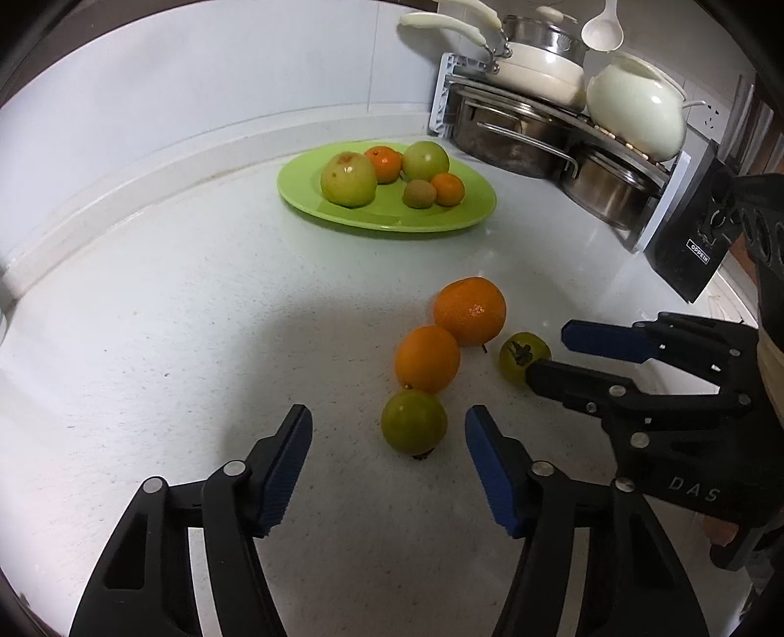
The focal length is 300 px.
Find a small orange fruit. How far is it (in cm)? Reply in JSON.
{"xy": [428, 355], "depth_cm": 13.4}
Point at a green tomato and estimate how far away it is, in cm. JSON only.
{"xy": [524, 348], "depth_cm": 14.4}
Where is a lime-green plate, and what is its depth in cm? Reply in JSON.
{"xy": [298, 180], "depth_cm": 25.4}
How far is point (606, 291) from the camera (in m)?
0.230
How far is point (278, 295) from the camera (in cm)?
18.1
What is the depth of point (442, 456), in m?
0.131
